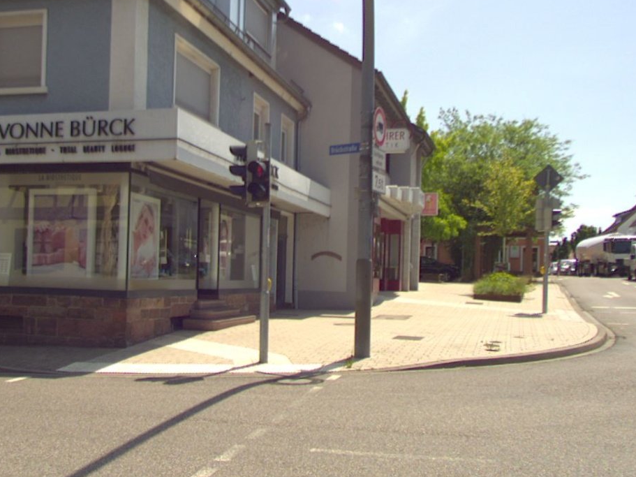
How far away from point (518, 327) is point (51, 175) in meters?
10.5

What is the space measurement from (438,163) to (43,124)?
98.1 feet

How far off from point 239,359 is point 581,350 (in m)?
6.05

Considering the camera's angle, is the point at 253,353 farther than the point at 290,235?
No

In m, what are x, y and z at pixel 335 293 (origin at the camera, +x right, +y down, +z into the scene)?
(0.45, 1.59, 20.74)

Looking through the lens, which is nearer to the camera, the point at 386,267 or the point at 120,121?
the point at 120,121

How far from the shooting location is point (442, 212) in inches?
1532

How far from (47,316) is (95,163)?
272cm

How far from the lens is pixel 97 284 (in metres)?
11.6

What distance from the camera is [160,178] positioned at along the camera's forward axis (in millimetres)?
12083

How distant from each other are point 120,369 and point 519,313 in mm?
13727

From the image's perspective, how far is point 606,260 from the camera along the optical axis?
57131mm

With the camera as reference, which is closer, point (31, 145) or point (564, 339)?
point (31, 145)

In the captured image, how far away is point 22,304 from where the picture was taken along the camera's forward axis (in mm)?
11587

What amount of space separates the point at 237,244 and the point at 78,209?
24.7 ft

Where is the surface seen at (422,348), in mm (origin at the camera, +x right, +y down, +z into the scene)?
(1696, 1789, 12041)

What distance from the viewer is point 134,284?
38.6 feet

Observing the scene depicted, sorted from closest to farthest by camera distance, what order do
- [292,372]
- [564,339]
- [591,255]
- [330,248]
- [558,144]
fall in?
1. [292,372]
2. [564,339]
3. [330,248]
4. [558,144]
5. [591,255]

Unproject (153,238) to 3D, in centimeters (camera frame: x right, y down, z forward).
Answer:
(-327, -1, 1351)

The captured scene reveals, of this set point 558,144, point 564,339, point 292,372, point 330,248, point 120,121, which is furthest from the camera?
point 558,144

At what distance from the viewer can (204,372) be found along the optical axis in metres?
9.60

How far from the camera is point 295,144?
69.5ft

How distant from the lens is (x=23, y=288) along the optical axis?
11659mm
